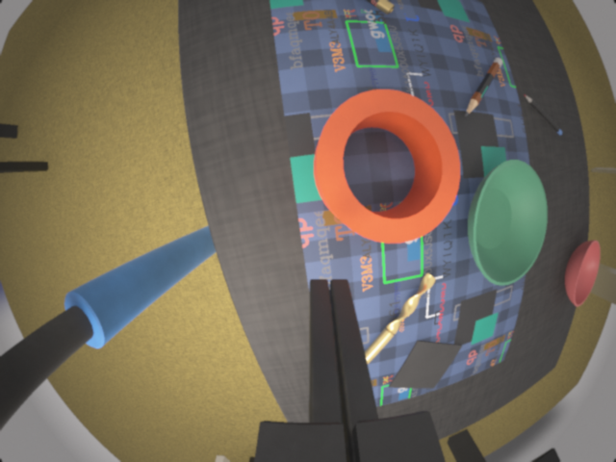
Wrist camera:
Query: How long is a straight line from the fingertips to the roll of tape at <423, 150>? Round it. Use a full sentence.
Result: The roll of tape at <423, 150> sits 14 cm from the gripper's fingertips.
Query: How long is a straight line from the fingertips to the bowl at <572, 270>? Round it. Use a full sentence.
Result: The bowl at <572, 270> sits 41 cm from the gripper's fingertips.
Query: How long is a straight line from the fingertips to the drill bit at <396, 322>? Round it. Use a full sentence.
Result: The drill bit at <396, 322> sits 15 cm from the gripper's fingertips.
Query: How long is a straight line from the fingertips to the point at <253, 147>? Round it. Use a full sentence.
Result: The point at <253, 147> sits 14 cm from the gripper's fingertips.
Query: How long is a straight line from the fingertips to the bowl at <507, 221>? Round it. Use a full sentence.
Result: The bowl at <507, 221> sits 24 cm from the gripper's fingertips.
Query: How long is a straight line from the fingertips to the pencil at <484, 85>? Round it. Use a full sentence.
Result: The pencil at <484, 85> sits 26 cm from the gripper's fingertips.
